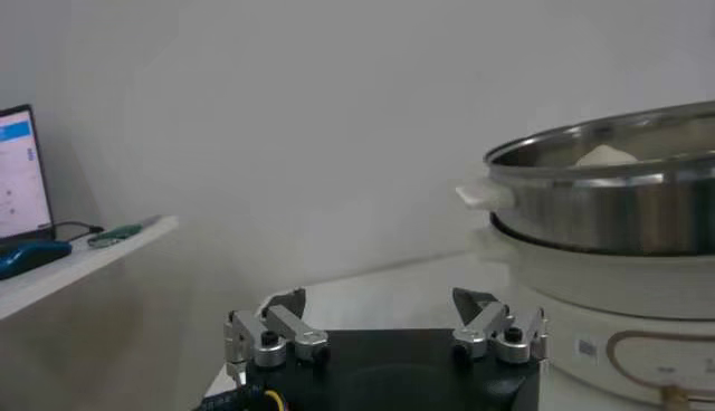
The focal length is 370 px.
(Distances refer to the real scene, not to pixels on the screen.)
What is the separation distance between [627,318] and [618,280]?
3.4 centimetres

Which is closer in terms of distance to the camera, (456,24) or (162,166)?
(456,24)

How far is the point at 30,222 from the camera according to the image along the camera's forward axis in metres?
0.66

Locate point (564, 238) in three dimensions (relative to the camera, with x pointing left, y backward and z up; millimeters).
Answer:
(-175, -314, -25)

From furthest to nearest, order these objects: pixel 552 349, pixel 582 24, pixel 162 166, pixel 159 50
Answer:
1. pixel 162 166
2. pixel 159 50
3. pixel 582 24
4. pixel 552 349

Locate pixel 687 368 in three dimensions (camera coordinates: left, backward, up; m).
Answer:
(-0.251, -0.280, -0.122)

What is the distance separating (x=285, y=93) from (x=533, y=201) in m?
0.50

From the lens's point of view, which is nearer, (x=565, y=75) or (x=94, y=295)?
(x=565, y=75)

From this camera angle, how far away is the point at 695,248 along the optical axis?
25.6 centimetres

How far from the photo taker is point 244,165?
0.71m

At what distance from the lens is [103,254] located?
0.47 m

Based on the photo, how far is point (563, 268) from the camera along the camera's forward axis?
32.4cm

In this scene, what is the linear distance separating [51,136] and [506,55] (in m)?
0.88

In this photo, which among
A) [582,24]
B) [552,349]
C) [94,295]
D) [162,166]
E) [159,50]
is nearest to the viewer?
[552,349]

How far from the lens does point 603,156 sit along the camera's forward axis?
41.8 cm

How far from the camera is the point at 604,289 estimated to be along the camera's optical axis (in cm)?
30.1

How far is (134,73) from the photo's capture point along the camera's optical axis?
0.68 meters

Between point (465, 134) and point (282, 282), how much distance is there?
46.6 centimetres

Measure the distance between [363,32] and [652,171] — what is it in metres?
0.52

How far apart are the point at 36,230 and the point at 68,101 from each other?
0.821ft

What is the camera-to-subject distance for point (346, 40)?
0.65 meters

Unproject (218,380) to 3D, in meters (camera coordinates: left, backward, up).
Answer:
(0.192, -0.490, -0.230)

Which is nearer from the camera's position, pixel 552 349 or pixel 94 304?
pixel 552 349
